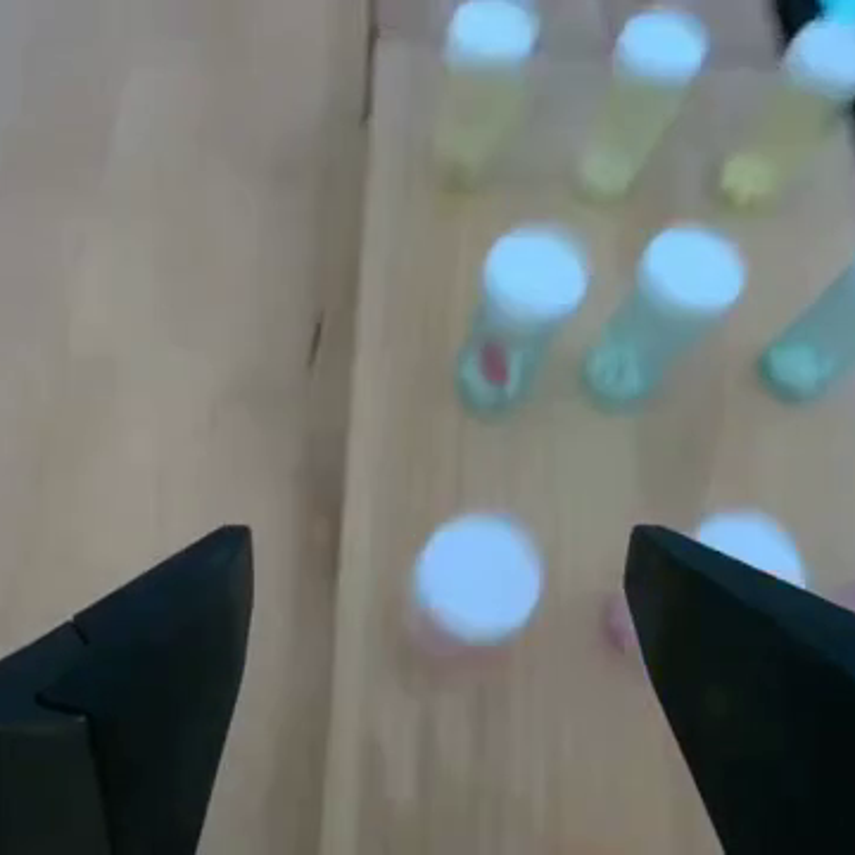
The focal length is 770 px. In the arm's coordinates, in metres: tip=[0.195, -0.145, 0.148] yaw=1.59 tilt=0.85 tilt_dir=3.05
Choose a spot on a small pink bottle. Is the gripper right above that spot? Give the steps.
Small pink bottle: pixel (478, 578)
Spot straight below the gripper: (353, 702)
Gap right in the image ≈ 0.020 m
Gap up in the image ≈ 0.016 m
Image right, in the arm's axes = (cos(yaw), sin(yaw)) = (cos(1.59), sin(1.59)) = (-0.019, 1.000)
Image up, in the arm's axes = (-sin(yaw), cos(yaw)) = (-1.000, -0.019)
Move = gap right · image right + gap up · image up = 0.020 · (-0.019, 1.000) + 0.016 · (-1.000, -0.019) = (-0.016, 0.020) m
Goal = tip + move = (0.195, -0.145) + (-0.016, 0.020) = (0.179, -0.125) m
Distance to move = √((-0.016)² + 0.020²) = 0.026 m
Lined up (within 0.02 m)? 0.026 ≥ 0.02, so no
